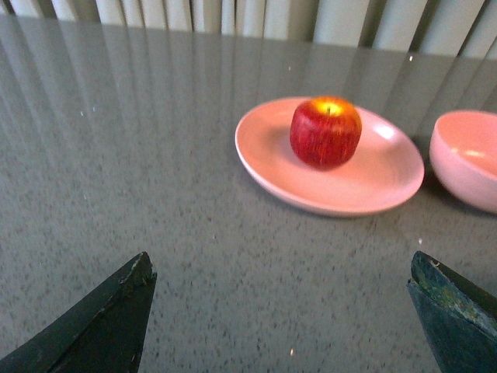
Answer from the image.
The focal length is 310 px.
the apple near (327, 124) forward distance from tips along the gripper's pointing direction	193 mm
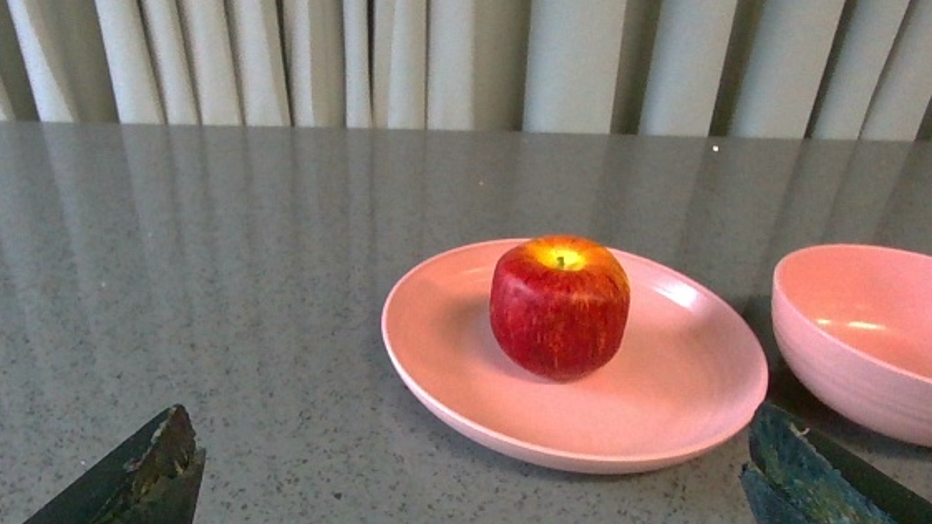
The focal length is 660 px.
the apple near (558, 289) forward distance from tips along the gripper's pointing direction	183 mm
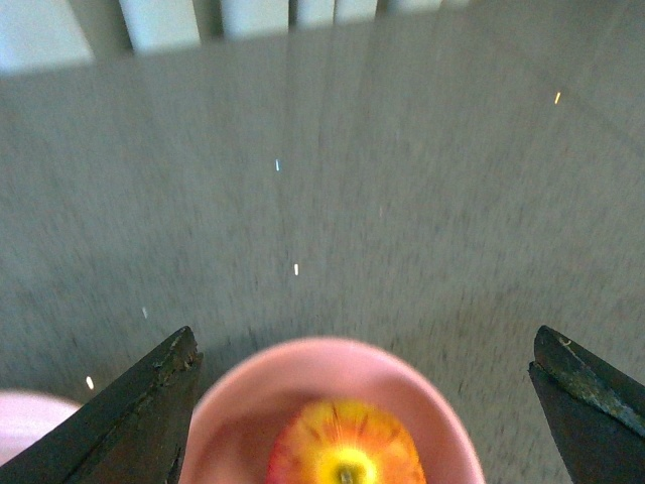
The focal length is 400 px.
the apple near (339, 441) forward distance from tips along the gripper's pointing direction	22 mm
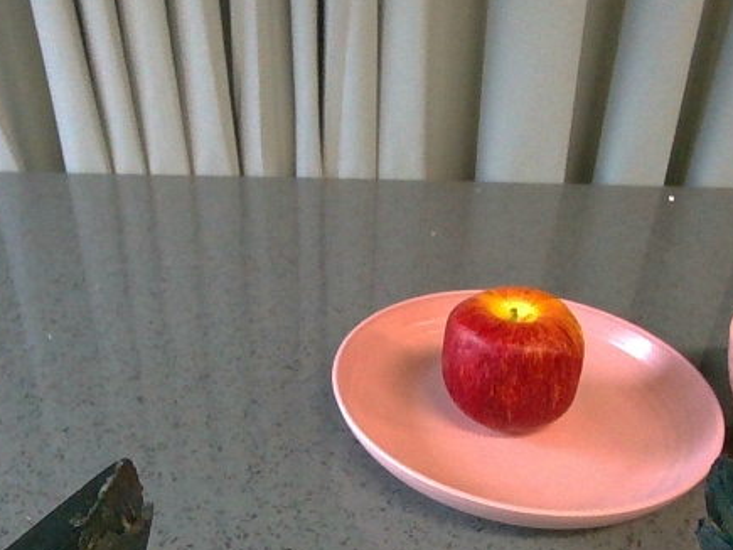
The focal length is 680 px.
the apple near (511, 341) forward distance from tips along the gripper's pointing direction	183 mm
